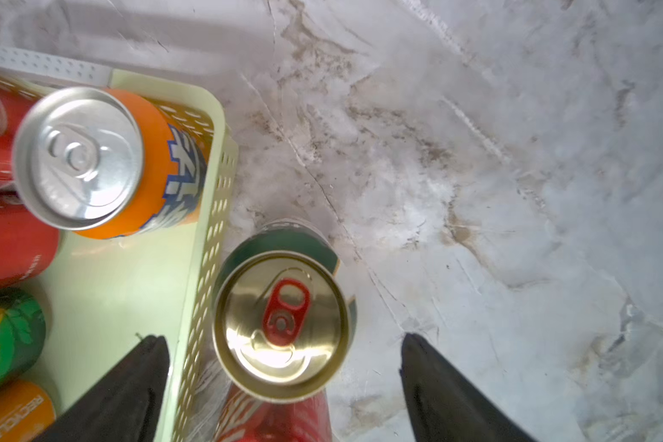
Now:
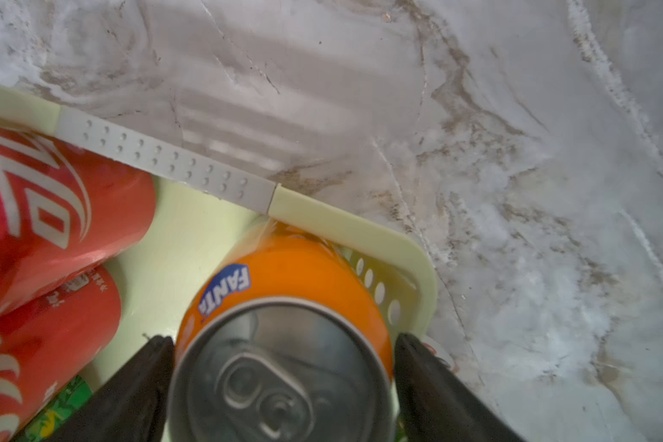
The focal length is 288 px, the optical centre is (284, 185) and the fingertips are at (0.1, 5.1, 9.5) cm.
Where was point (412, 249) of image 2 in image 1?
[206, 97]
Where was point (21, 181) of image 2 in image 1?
out of view
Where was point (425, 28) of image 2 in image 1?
out of view
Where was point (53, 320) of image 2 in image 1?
out of view
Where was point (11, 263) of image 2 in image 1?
out of view
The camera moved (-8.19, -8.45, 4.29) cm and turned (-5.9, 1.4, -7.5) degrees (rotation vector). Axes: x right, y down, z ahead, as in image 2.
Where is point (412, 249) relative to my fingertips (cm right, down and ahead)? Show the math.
Same point in image 1: (206, 97)
Lens distortion: small
Without the rotation = (206, 97) rotated by (5.9, -1.4, 7.5) degrees = (210, 52)
Parallax in x = 210 − 412 = -202 px
Pixels from centre = 210 − 284 = -74 px
Depth = (focal length × move right − pixels from centre × move ahead) ÷ parallax = (288 × (-8.19) − (-74) × 4.29) ÷ (-202) = (-2358.72 − (-317.46)) ÷ (-202) = -2041.26 ÷ (-202) = 10.1 cm
Right of the camera = (x − centre x) × depth ÷ focal length = (412 − 284) × 10.1 ÷ 288 = 4.5 cm
Down from the camera = (y − centre y) × depth ÷ focal length = (249 − 185) × 10.1 ÷ 288 = 2.2 cm
From the fingertips = (right, down, depth) − fingertips = (4.5, 2.2, 10.1) − (0.1, 5.1, 9.5) = (4.4, -2.9, 0.6) cm
Between the fingers? no
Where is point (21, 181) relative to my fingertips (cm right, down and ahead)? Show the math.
Same point in image 1: out of view, so can't triangulate
Estimated depth ≈ 8.8 cm
Right of the camera = (x − centre x) × depth ÷ focal length = (21 − 284) × 8.8 ÷ 288 = -8.0 cm
Down from the camera = (y − centre y) × depth ÷ focal length = (181 − 185) × 8.8 ÷ 288 = -0.1 cm
From the fingertips = (right, down, depth) − fingertips = (-8.0, -0.1, 8.8) − (0.1, 5.1, 9.5) = (-8.1, -5.2, -0.7) cm
Between the fingers? no
